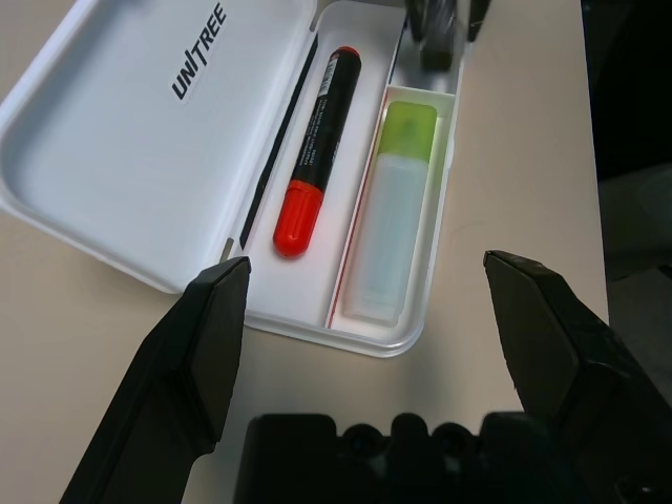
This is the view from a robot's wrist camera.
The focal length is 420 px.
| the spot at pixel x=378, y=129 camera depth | 21.2 cm |
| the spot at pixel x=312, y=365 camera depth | 16.8 cm |
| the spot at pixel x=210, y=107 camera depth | 17.7 cm |
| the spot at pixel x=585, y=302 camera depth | 18.2 cm |
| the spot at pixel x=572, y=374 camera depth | 7.7 cm |
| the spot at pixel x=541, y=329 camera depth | 9.0 cm |
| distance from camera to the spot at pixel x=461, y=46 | 22.9 cm |
